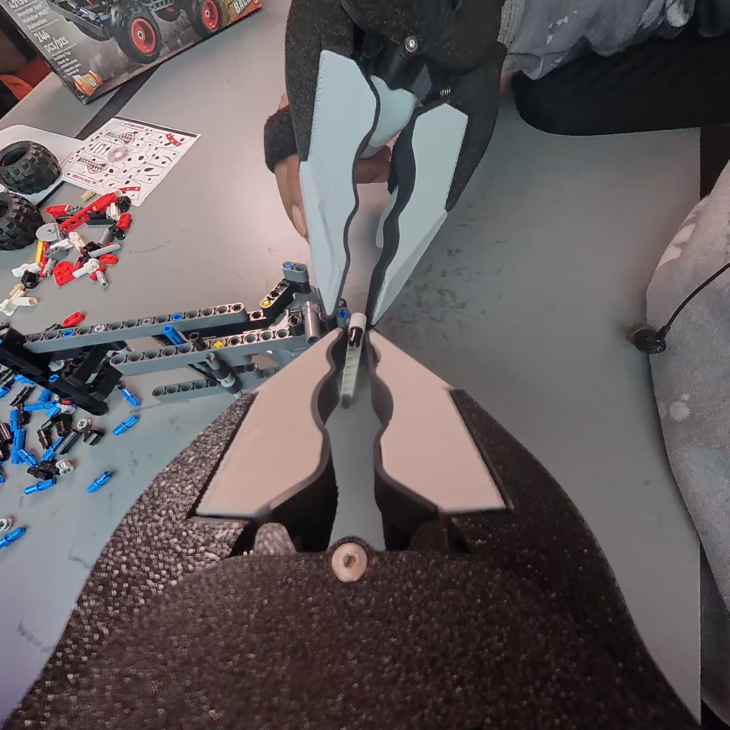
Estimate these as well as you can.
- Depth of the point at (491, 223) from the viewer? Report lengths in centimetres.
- About 23.5cm from the camera.
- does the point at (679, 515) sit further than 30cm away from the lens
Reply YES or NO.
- NO
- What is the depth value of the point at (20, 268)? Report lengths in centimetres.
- Roughly 27.5cm from the viewpoint.
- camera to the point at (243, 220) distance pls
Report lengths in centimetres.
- Its depth is about 27.1cm.
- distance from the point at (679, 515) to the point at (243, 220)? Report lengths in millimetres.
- Estimated: 354mm.
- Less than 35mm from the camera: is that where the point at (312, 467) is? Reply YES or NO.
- NO
